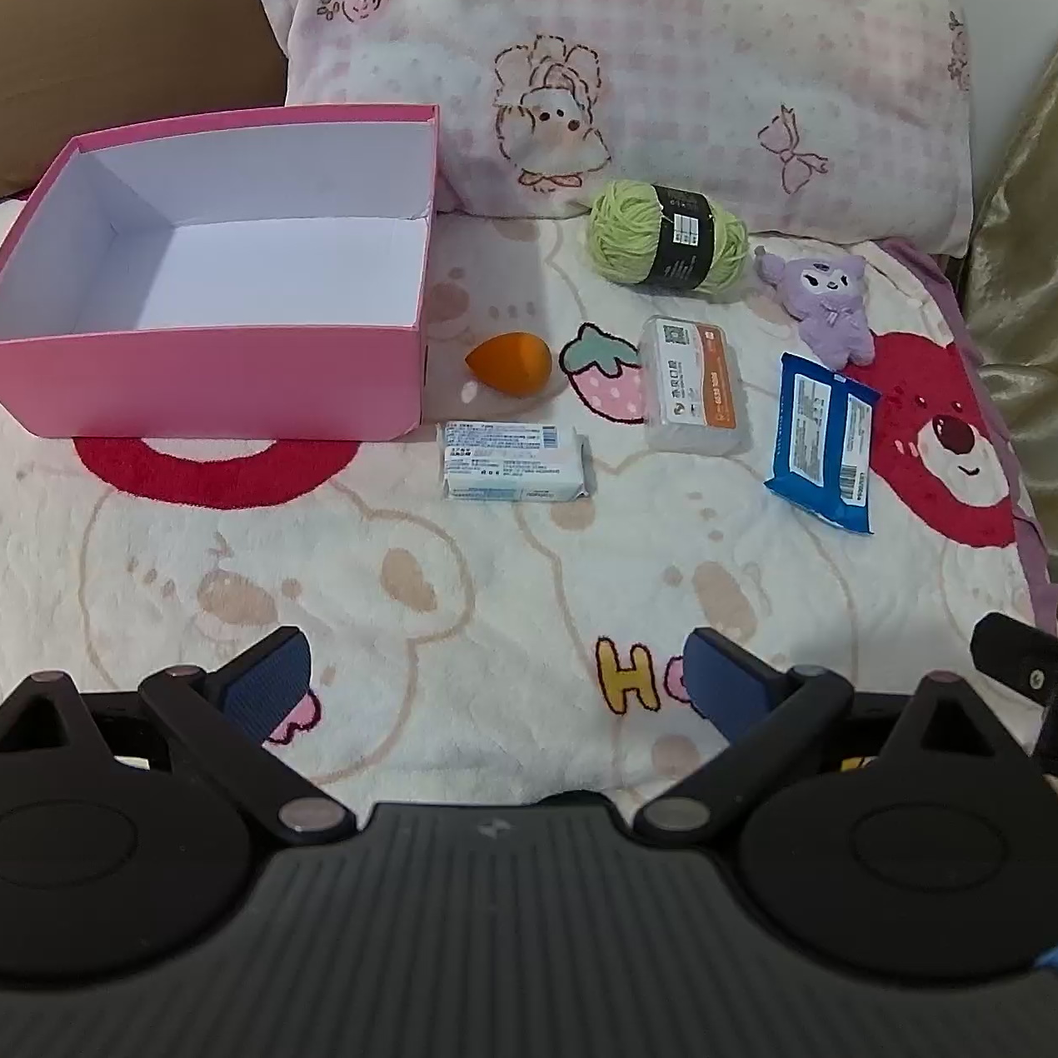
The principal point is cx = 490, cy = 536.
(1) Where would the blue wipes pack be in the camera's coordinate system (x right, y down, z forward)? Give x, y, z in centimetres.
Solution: (23.0, -3.5, 38.6)
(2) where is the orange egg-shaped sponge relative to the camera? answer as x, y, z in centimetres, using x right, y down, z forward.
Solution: (1.3, -7.8, 37.5)
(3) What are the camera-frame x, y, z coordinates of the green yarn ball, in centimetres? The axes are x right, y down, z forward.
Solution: (12.2, -17.3, 39.2)
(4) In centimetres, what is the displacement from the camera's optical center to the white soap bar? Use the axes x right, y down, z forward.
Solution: (1.5, -1.6, 35.6)
